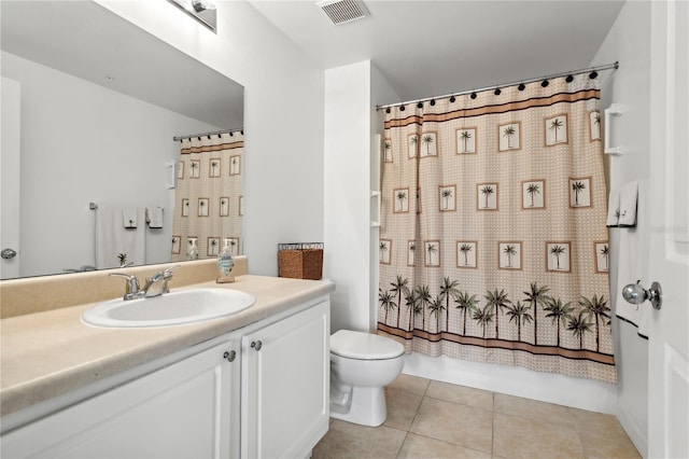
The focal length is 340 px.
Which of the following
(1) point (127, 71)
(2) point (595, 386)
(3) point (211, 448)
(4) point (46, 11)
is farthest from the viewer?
(2) point (595, 386)

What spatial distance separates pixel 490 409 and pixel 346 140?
2.07 metres

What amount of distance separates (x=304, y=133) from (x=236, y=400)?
1.85 m

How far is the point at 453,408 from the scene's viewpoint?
207 cm

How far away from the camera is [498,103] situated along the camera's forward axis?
2254 mm

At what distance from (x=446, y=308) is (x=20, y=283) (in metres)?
2.21

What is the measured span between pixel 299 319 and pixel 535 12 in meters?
2.15

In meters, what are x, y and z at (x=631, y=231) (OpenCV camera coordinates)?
(1.46, 0.01, 1.71)

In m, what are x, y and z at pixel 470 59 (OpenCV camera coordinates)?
(0.94, -1.26, 2.50)

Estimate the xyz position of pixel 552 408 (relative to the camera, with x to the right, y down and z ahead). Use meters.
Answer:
(1.29, 1.11, 2.08)

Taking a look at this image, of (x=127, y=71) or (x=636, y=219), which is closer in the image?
(x=127, y=71)

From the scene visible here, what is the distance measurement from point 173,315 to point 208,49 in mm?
1290

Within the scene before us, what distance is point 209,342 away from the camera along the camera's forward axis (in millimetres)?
938

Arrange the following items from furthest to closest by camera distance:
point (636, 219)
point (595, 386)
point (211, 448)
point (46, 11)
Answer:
point (595, 386) > point (636, 219) > point (46, 11) > point (211, 448)

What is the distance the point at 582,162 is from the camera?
202 cm

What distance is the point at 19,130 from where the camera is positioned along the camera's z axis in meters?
1.04

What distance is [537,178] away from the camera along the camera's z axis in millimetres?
2137

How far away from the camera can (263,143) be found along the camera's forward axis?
200cm

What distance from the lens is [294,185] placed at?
7.57ft

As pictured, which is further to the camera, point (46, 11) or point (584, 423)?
point (584, 423)

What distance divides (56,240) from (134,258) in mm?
268

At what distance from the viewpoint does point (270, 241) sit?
207 cm

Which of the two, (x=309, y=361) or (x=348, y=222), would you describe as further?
(x=348, y=222)
